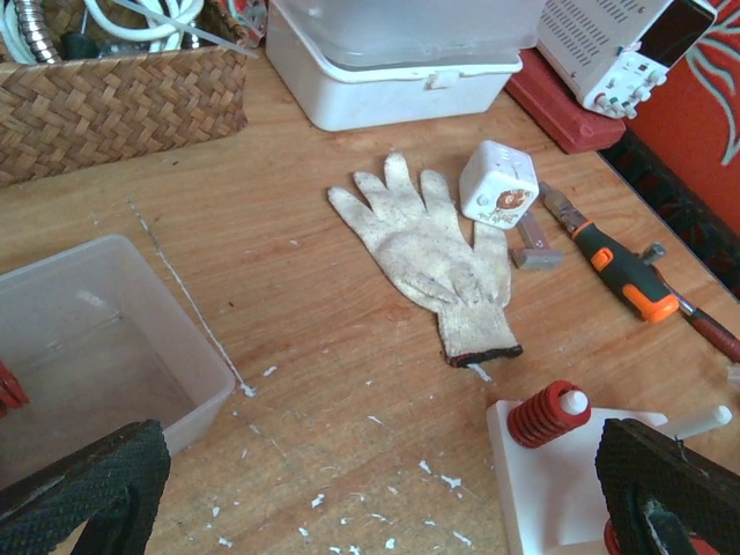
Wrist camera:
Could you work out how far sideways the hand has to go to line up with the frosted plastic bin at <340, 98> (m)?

left by 0.039 m

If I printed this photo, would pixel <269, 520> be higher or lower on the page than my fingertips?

lower

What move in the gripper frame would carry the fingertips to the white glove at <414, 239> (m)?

right by 0.028 m / down by 0.065 m / forward by 0.303 m

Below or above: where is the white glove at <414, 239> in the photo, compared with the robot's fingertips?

above

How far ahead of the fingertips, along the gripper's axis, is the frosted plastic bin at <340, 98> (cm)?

about 37.3 cm

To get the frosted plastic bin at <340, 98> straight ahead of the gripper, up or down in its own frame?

up

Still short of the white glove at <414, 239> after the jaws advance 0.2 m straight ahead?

yes

